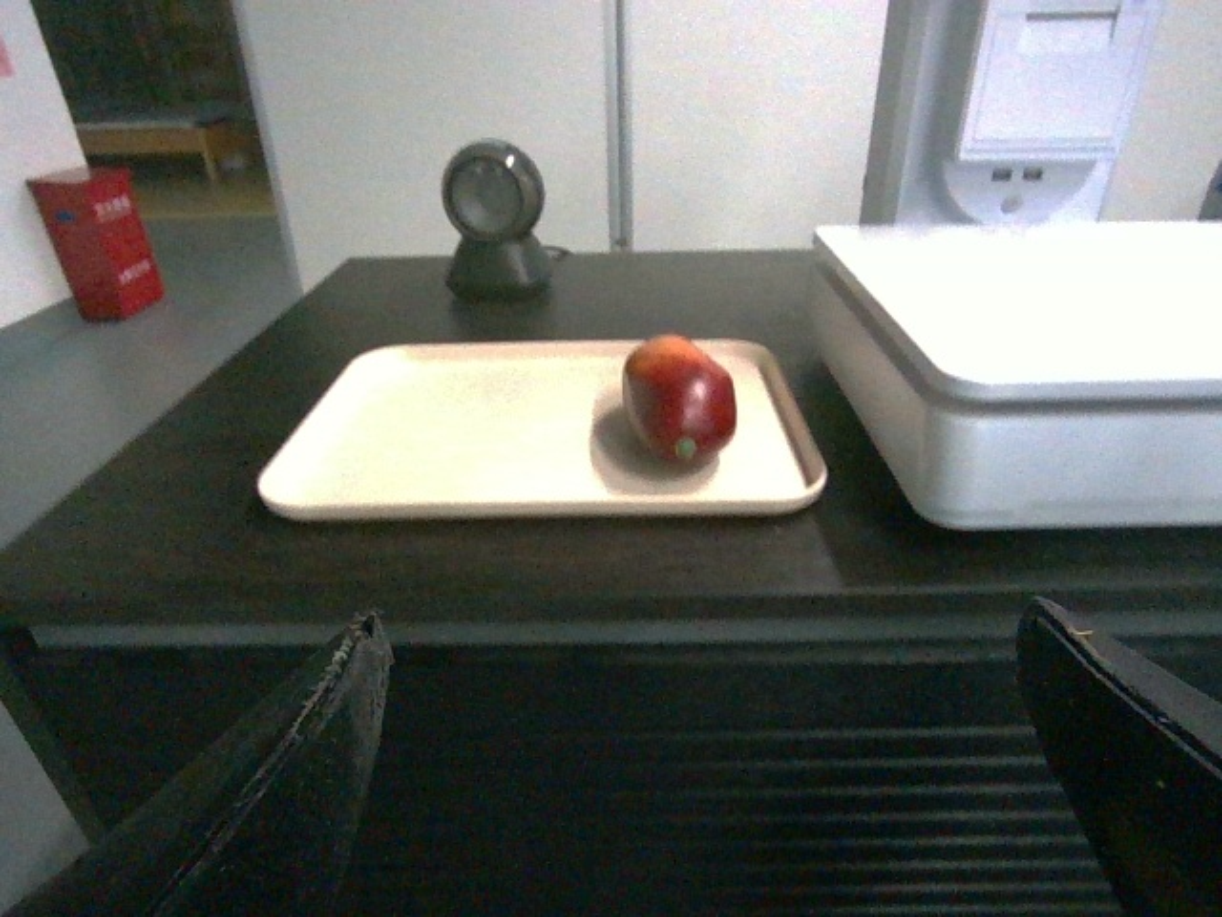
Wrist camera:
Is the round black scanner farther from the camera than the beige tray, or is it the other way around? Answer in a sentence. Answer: Depth comparison of the round black scanner and the beige tray: the farther is the round black scanner.
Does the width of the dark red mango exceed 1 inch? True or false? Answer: true
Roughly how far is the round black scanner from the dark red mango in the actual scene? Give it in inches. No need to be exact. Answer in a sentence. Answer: Taking depth into account, the round black scanner and the dark red mango are 15 inches apart.
